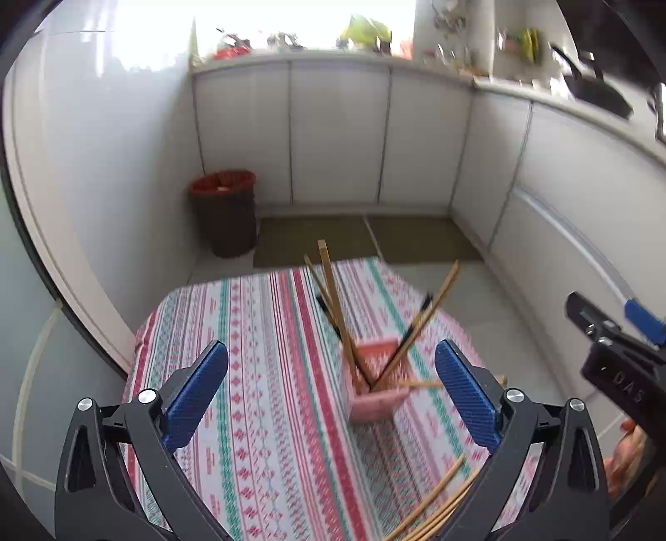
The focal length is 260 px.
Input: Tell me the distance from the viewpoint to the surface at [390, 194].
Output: about 1.165 m
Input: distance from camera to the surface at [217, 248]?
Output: about 0.948 m
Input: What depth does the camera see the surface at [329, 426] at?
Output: about 0.299 m
